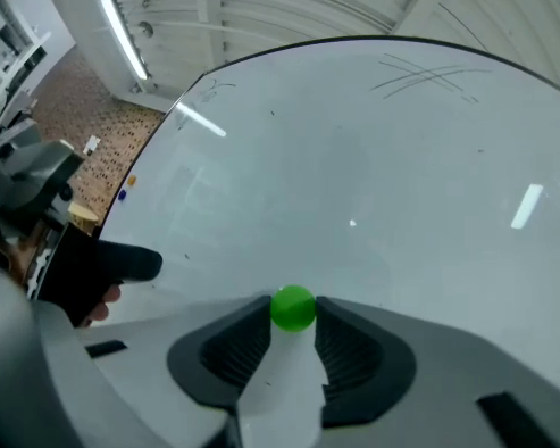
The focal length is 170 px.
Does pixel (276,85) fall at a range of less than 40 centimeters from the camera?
Yes
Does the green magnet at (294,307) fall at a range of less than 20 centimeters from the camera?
Yes
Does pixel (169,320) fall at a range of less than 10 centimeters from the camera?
No
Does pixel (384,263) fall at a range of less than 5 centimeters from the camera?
No
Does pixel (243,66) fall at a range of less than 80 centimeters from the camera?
Yes
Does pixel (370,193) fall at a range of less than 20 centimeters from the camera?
Yes
